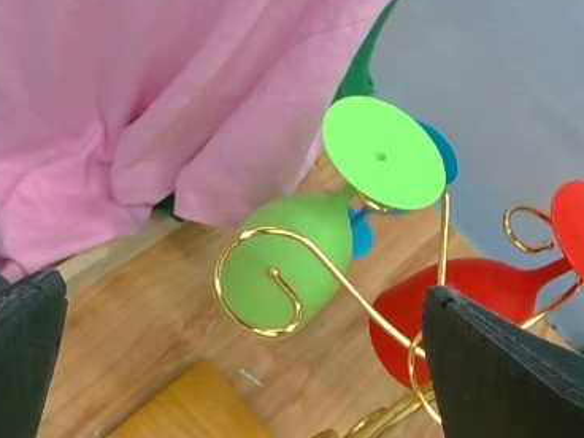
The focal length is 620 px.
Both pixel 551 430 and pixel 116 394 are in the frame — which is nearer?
pixel 551 430

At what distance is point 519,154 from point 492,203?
8.5 cm

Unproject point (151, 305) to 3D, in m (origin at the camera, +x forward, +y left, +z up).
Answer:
(0.602, 0.139, -0.085)

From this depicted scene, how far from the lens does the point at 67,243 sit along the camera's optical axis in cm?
53.2

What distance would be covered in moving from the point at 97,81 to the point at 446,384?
411 mm

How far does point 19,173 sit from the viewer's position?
563 millimetres

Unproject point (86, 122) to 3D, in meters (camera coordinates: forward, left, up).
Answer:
(0.541, 0.184, 0.086)

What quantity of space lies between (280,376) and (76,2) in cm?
40.0

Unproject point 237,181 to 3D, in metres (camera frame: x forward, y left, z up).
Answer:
(0.453, 0.041, 0.027)

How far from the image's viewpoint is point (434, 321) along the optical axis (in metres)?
0.143

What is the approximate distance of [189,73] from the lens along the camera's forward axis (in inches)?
16.61

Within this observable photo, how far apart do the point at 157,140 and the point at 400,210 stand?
23.9 cm

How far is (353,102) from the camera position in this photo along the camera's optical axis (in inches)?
13.70

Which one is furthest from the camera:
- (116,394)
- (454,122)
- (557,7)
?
(454,122)

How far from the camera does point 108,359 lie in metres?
0.556

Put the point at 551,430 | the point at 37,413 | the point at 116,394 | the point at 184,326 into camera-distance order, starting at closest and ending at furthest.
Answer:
the point at 551,430, the point at 37,413, the point at 116,394, the point at 184,326

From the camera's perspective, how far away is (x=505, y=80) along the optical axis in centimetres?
76.4

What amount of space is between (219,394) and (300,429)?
0.313 feet

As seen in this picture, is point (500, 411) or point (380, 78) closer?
point (500, 411)

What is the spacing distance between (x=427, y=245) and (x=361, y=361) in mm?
207

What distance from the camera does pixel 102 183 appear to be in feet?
1.849

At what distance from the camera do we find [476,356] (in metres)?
0.117
